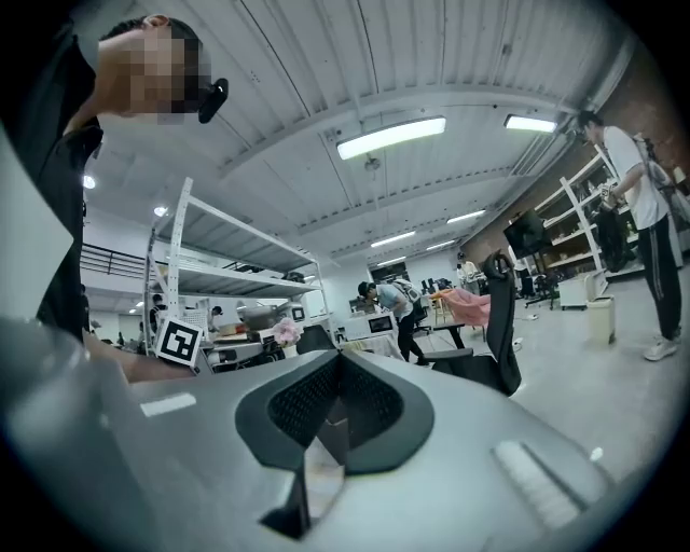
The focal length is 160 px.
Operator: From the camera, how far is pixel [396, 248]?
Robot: The depth is 4.84 metres.
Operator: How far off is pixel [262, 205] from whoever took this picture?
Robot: Roughly 2.41 metres.
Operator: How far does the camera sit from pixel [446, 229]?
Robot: It's about 4.37 metres away.
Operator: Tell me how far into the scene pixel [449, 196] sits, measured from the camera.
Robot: Depth: 3.25 metres.
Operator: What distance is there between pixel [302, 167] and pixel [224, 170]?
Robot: They're about 0.98 metres apart.
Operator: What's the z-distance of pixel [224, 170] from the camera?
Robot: Somewhere near 1.49 metres.
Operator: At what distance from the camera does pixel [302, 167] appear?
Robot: 1.94 metres.
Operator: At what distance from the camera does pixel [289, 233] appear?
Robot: I'd say 3.48 metres.
